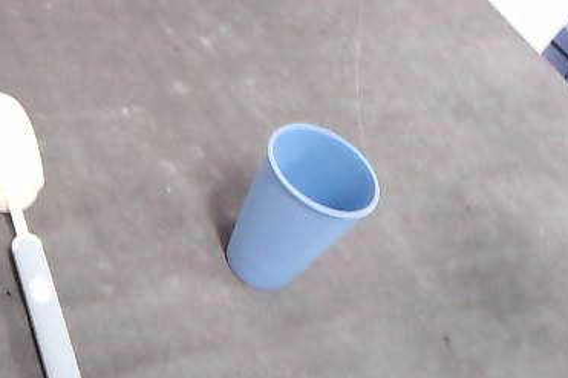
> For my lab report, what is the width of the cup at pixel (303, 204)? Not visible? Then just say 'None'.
I'd estimate 7.2 centimeters.
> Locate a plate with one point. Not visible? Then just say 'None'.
None
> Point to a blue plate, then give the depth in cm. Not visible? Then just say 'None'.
None
